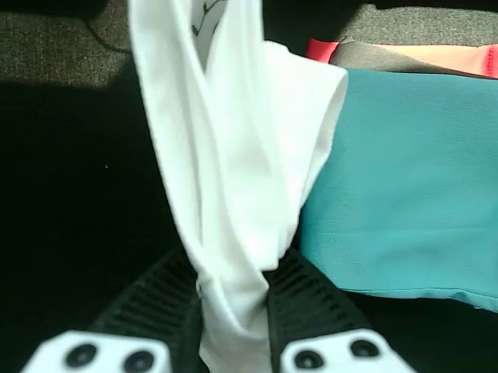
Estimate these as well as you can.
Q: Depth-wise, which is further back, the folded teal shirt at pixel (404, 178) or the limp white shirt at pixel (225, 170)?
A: the folded teal shirt
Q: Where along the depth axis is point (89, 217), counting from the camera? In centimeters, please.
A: Estimated at 28.6 cm.
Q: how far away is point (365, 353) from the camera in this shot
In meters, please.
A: About 0.078 m.
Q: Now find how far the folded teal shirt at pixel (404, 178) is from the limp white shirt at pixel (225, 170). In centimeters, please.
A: That's roughly 14.8 cm.
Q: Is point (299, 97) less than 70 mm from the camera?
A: no
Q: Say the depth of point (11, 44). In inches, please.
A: It's roughly 11.2 in from the lens.
